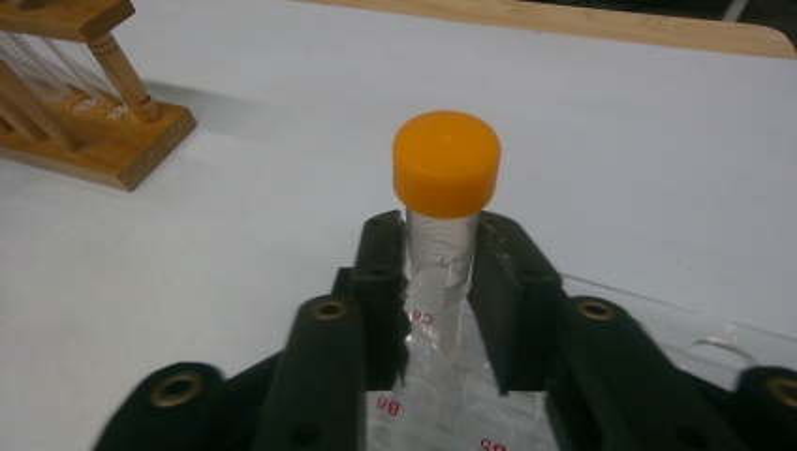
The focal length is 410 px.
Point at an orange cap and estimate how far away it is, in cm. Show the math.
Position in the image: (446, 145)
Edge pixels: (446, 111), (446, 217)
Size in the image = 217 − 111 = 106 px
Physical size ≈ 1.8 cm
Distance = focal length × physical size / size in the image = 410 × 1.8 / 106 = 7.0 cm
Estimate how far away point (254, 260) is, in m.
0.21
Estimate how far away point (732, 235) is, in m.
0.20
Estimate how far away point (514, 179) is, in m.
0.23
